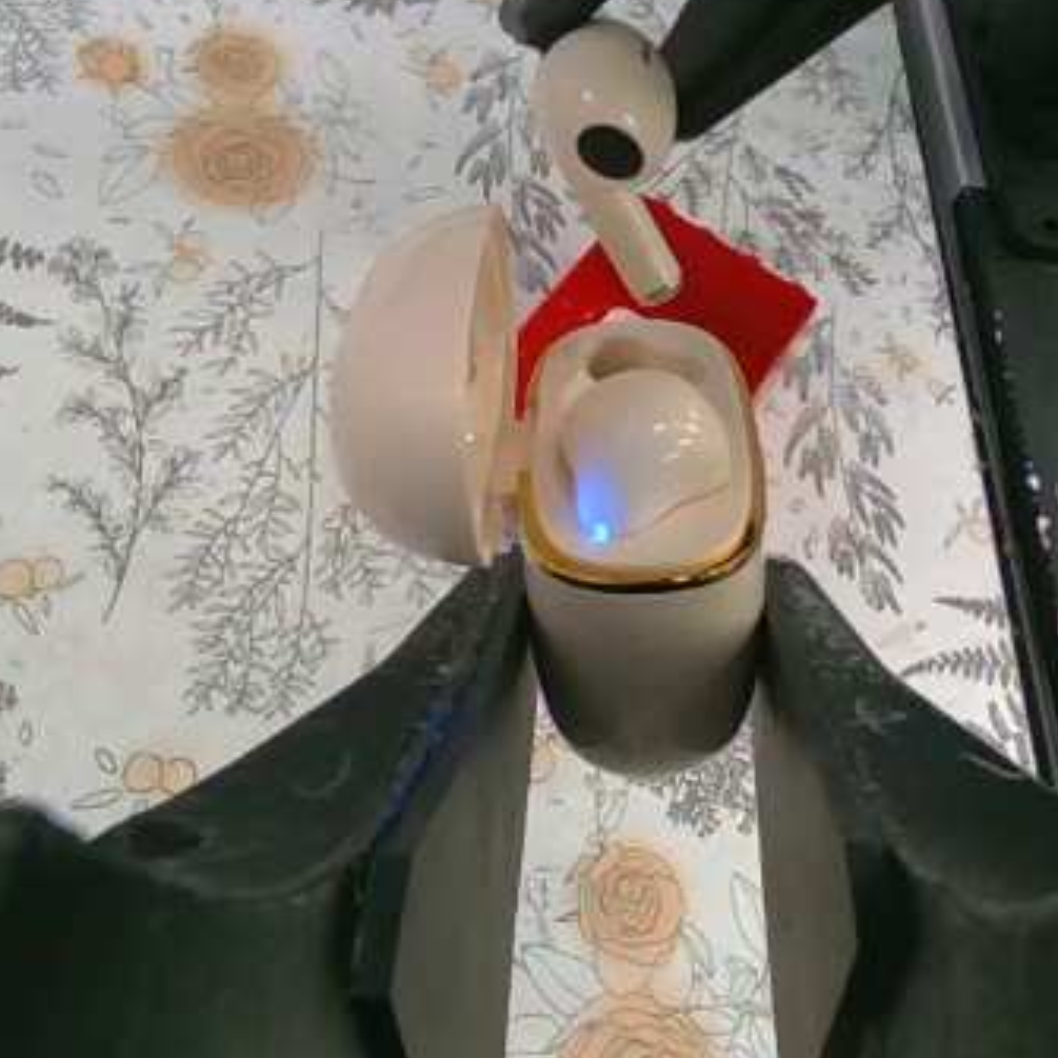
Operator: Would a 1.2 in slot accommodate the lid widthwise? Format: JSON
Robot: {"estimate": true}
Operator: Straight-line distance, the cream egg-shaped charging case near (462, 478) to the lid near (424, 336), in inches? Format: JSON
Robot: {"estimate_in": 0.5}
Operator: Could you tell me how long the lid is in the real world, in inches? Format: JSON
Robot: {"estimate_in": 1.2}
